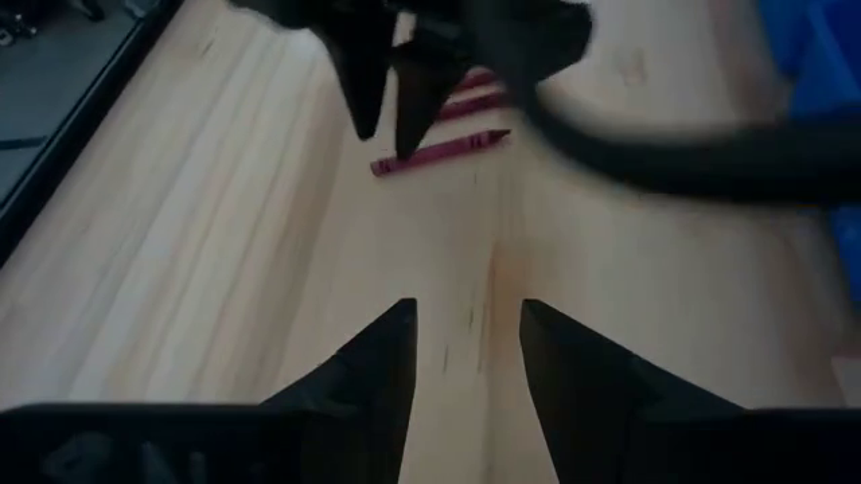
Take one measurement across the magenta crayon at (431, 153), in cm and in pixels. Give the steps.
Actual size ≈ 9.2 cm
Edges: (371, 170), (509, 133)
Size in the image = √((509 - 371)² + (170 - 133)²) = 143 px
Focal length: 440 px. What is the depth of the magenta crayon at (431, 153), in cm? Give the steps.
Distance from the camera = focal length · actual size / size in the image = 440 · 9.2 / 143 = 28.3 cm
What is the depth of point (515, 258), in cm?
23.1
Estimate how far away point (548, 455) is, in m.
0.180
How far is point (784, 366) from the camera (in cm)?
17.5
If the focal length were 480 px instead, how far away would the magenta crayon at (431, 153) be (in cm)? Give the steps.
Distance from the camera = focal length · actual size / size in the image = 480 · 9.2 / 143 = 30.9 cm
